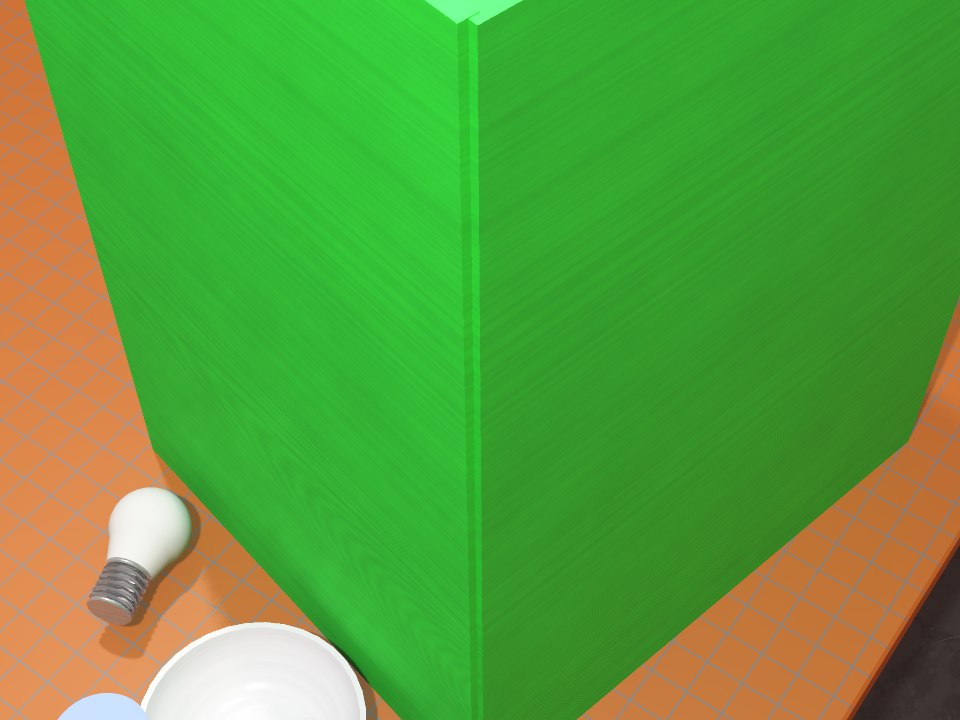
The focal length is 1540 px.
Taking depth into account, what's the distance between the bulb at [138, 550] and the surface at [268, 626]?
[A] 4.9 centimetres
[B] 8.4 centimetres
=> [B] 8.4 centimetres
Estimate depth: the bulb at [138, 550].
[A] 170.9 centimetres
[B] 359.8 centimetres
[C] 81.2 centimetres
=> [C] 81.2 centimetres
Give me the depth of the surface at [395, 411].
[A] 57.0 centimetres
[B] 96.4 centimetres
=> [A] 57.0 centimetres
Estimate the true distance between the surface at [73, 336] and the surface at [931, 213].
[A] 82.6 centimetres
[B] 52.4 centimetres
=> [B] 52.4 centimetres
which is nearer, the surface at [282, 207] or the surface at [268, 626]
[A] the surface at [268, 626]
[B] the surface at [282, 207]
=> [B] the surface at [282, 207]
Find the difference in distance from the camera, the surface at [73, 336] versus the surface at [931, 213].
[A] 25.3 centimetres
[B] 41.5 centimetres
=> [A] 25.3 centimetres
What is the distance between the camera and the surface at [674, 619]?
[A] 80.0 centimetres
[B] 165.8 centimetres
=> [A] 80.0 centimetres
